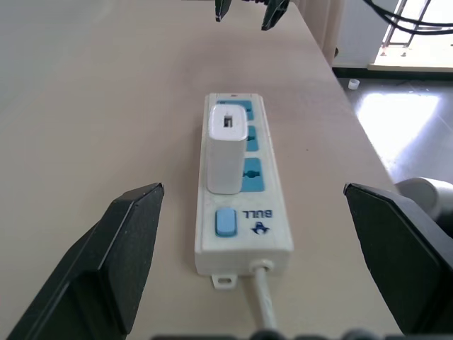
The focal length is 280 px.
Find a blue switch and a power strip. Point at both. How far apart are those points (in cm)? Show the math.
Blue switch: at (225, 215), depth ~ 16.8 cm
Power strip: at (244, 240), depth ~ 16.1 cm
Offset in the image plane ~ 1.7 cm
Depth offset = 16.8 - 16.1 = 0.7 cm
Distance = sqrt(offset in the image plane**2 + depth offset**2) = sqrt(1.7**2 + 0.7**2) = 1.8 cm
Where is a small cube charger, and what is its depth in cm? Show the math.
Position in the image: (227, 125)
Edges: (224, 193), (229, 105)
Span in pixels = sqrt((229 - 224)**2 + (193 - 105)**2) = 88 px
Real span ~ 5.5 cm
Distance from the camera = focal length * real span / span in pixels = 280 * 5.5 / 88 = 17.5 cm
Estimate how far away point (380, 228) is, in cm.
8.1
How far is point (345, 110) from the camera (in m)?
0.304
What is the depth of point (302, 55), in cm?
40.9
